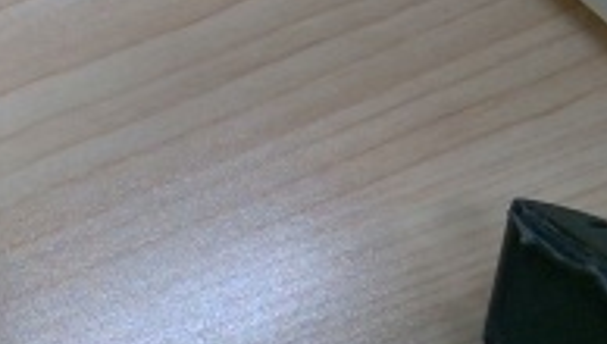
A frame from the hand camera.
Estimate depth: pixel 89,73. Answer in a sentence. Answer: As far as I can tell, pixel 89,73 is 12.1 cm from the camera.
What's the range from the camera to pixel 489,64? Answer in a sentence. Answer: The depth of pixel 489,64 is 13.9 cm.
Give me the direct distance from pixel 580,39 to pixel 536,283. Answer in a sentence. Answer: The direct distance between pixel 580,39 and pixel 536,283 works out to 7.0 cm.
need distance pixel 336,64 to pixel 82,151
Answer in a sentence. Answer: A string stretched from pixel 336,64 to pixel 82,151 would measure 5.0 cm.
Say whether pixel 536,283 sits closer to the lens than pixel 336,64 does. Answer: yep
Which has more distance from the camera: pixel 301,148 or pixel 580,39? Answer in a sentence. Answer: Out of pixel 580,39 and pixel 301,148, the one further from the camera is pixel 580,39.
What depth would a depth sensor at the camera report for pixel 82,151? Answer in a sentence. Answer: Seen from the camera, pixel 82,151 lies at a depth of 11.3 cm.
